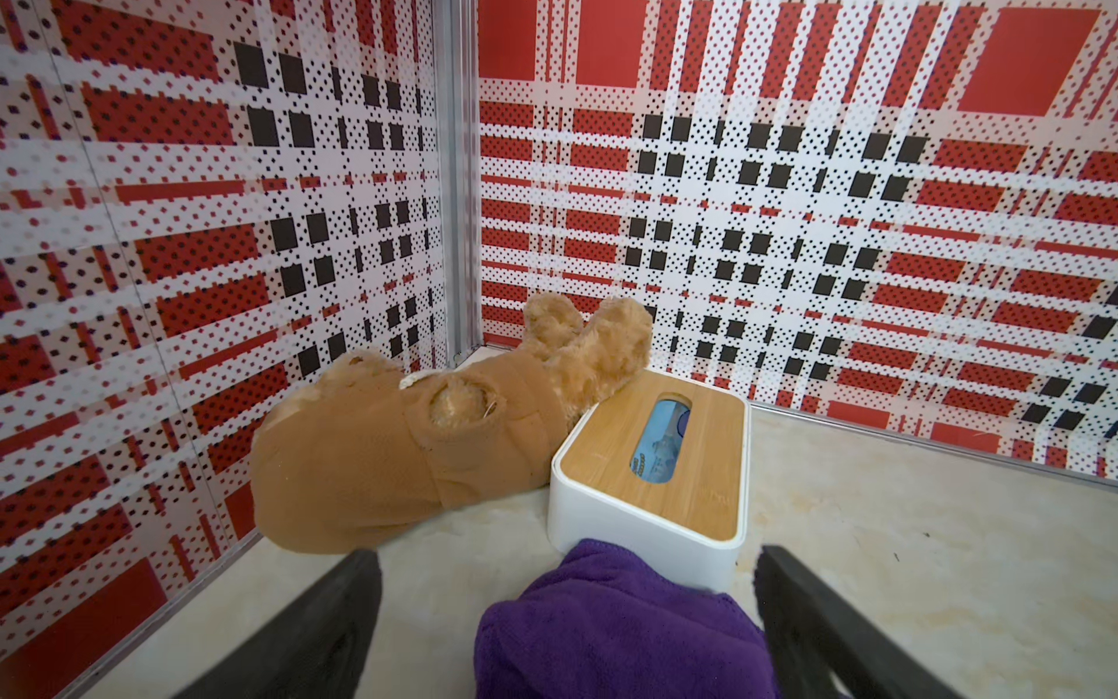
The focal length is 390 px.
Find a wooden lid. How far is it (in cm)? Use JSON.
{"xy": [654, 478], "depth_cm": 26.3}
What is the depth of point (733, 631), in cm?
18.5
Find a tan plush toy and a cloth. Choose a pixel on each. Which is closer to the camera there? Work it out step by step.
Tan plush toy: at (388, 461), depth ≈ 23.9 cm
Cloth: at (618, 629), depth ≈ 16.8 cm
Compare the depths: 16.8 < 23.9
Closer: cloth
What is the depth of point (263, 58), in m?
0.269
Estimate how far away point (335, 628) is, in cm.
7.7
